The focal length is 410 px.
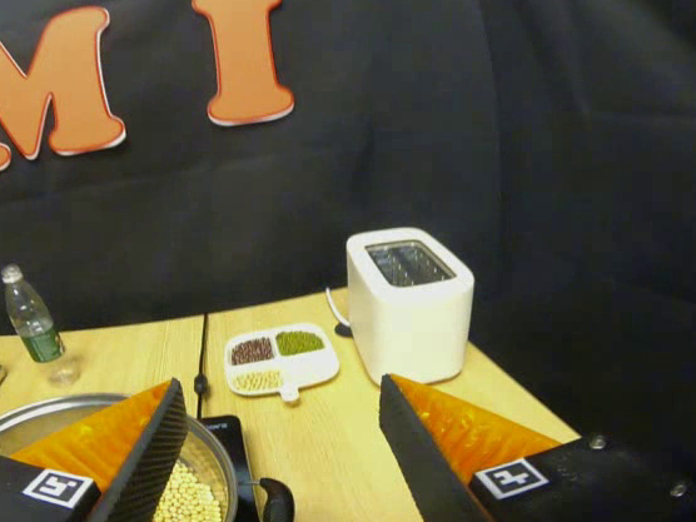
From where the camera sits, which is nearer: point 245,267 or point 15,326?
point 15,326

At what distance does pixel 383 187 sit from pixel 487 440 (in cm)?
76.5

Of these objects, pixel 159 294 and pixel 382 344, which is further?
pixel 159 294

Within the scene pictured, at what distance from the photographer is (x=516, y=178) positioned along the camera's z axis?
880 mm

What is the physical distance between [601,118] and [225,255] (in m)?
0.84

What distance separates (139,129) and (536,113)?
83.2cm

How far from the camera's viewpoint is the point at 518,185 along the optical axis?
881 millimetres

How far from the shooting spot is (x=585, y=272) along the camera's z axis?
78.3 cm

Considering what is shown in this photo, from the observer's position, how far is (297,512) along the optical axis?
13.25 inches

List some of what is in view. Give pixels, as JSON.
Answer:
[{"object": "pot", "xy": [59, 414]}]

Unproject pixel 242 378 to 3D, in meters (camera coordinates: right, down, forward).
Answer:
(-0.144, 0.196, 0.540)

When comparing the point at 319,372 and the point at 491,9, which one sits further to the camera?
the point at 491,9

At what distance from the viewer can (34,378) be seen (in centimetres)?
51.9

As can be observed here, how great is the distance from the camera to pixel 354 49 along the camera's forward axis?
697 millimetres

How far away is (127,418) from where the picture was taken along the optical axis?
0.356 ft

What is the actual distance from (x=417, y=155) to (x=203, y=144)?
0.45 m

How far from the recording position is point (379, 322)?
1.502 feet

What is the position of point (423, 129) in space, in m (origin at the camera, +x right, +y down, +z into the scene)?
(0.171, -0.311, 0.807)
